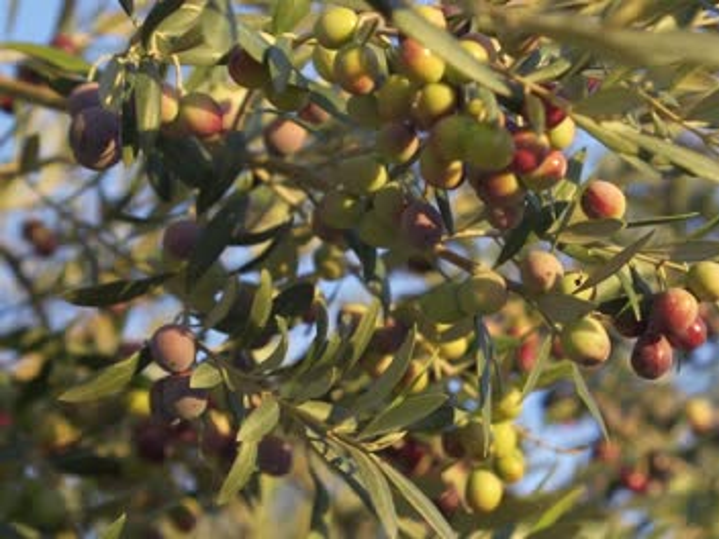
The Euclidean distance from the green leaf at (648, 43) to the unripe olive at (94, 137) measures 9 inches.
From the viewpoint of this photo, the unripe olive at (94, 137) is 25 inches away.
